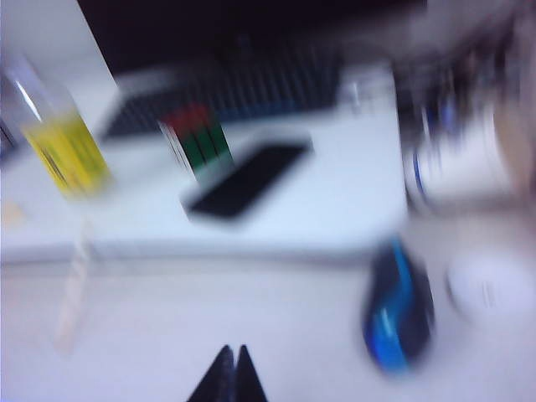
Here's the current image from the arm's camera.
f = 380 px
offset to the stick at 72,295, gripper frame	left 23.5 centimeters, then down 25.3 centimeters, then forward 26.2 centimeters
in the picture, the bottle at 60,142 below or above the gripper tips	above
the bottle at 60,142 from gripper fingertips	43.1 centimeters
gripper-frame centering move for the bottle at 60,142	left 24.3 centimeters, then down 9.3 centimeters
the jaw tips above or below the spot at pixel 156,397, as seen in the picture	above
